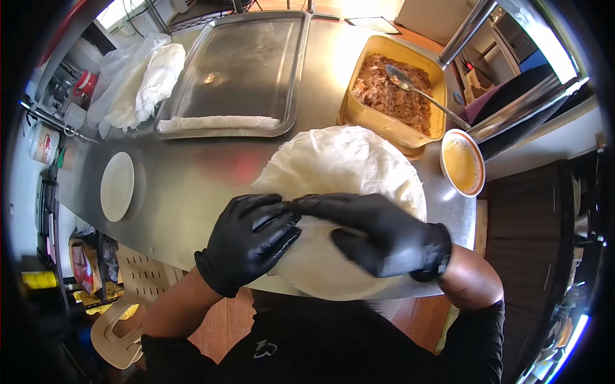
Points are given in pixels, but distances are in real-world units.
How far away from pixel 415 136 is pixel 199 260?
1.100 ft

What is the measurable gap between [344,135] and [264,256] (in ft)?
0.634

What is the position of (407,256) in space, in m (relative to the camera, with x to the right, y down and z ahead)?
(0.093, 0.059, 0.164)

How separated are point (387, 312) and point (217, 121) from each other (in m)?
0.608

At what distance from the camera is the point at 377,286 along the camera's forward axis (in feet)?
0.838

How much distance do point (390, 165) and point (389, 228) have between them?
5.17 inches

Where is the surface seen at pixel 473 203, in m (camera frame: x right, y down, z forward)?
(0.338, 0.019, 0.299)

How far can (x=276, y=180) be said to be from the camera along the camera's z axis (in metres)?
0.263

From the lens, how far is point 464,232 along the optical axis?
290 millimetres

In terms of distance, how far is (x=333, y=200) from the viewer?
0.631 ft

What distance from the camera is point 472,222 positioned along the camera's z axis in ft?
0.969

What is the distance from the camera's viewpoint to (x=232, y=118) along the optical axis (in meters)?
0.284

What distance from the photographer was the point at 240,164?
43.4cm

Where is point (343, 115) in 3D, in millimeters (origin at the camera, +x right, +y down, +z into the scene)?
(56, -129, 299)

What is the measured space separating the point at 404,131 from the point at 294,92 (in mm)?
187

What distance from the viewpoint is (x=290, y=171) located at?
0.868ft

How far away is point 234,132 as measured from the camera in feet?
0.985

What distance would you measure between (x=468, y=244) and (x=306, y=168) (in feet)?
1.130
